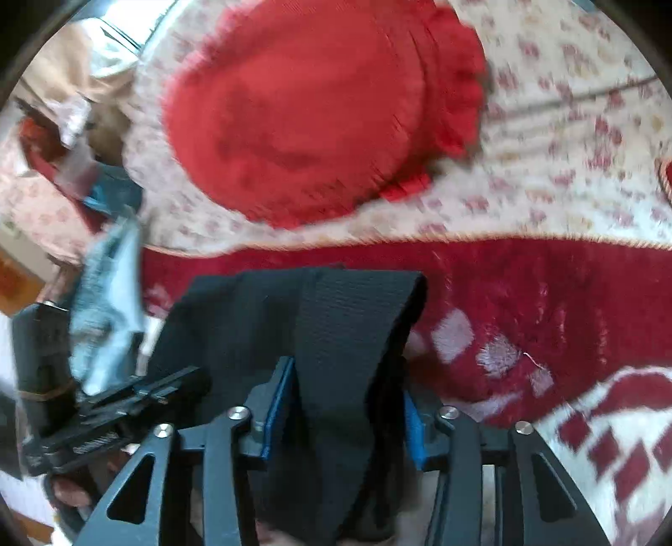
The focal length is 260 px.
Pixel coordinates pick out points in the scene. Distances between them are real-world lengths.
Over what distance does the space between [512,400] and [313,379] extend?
9.5 cm

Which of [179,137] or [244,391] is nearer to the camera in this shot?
[244,391]

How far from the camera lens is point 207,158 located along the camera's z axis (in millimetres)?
258

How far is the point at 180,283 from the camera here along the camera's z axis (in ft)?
1.27

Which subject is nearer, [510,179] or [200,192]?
[510,179]

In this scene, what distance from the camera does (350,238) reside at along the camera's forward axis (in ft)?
0.85

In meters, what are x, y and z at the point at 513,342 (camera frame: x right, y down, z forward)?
(0.090, 0.023, 0.109)

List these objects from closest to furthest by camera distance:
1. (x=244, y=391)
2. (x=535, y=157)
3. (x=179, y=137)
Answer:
(x=244, y=391) < (x=535, y=157) < (x=179, y=137)

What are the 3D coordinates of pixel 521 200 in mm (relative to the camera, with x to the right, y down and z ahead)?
(171, -91, 185)

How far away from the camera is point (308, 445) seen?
9.5 centimetres

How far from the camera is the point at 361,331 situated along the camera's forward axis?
0.10 meters

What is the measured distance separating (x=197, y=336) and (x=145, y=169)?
72.0cm

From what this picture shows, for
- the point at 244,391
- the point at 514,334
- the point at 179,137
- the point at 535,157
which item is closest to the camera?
the point at 514,334

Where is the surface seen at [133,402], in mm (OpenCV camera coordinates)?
(-119, 61, 106)

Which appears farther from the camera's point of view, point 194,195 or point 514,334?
point 194,195

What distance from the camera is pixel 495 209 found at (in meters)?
0.19

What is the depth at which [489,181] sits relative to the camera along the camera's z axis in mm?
226

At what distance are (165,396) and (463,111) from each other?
336mm

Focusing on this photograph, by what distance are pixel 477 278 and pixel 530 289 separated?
34 mm

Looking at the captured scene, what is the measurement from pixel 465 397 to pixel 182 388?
0.17m

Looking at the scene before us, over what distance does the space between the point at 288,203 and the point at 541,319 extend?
0.906ft

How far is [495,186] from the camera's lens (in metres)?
0.22

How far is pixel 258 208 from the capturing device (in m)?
0.32
